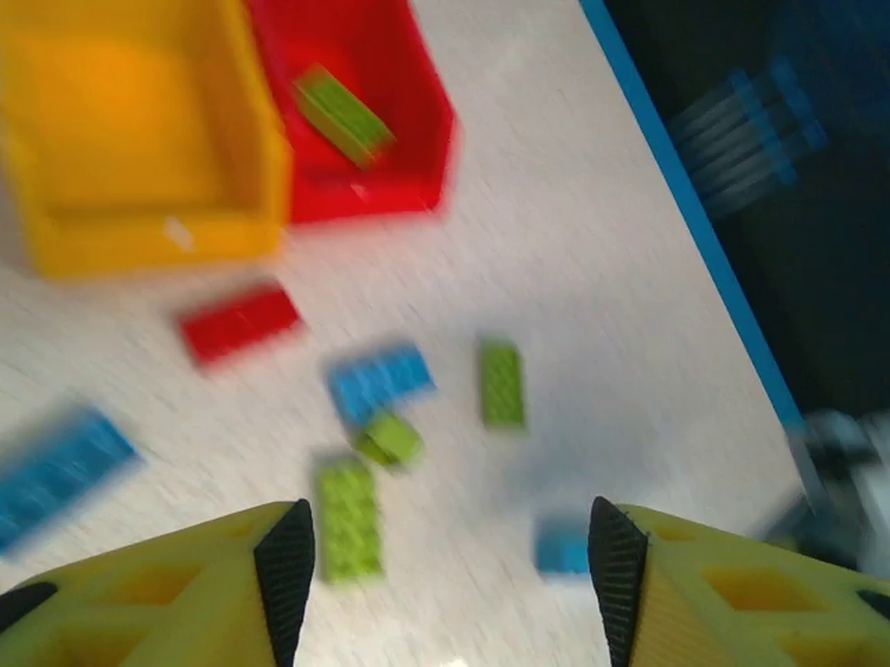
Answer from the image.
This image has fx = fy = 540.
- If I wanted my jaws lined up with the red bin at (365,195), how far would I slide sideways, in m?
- left 0.058 m
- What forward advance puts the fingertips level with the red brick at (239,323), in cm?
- ~20.5 cm
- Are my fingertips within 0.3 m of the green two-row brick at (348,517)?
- yes
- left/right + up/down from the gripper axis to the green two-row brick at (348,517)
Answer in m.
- left 0.058 m and down 0.156 m
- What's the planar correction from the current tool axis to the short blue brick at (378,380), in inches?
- left 1.8 in and down 4.2 in
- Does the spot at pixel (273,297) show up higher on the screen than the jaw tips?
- yes
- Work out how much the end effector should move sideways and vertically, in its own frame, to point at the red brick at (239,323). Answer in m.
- left 0.121 m and down 0.061 m
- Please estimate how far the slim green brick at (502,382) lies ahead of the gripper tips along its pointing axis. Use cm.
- ~27.0 cm
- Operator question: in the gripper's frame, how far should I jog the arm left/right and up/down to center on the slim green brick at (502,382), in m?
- right 0.036 m and down 0.140 m
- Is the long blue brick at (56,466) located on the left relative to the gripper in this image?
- yes
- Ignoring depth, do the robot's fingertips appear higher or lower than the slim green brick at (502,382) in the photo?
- lower
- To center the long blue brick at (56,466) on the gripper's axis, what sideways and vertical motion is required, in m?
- left 0.178 m and down 0.090 m
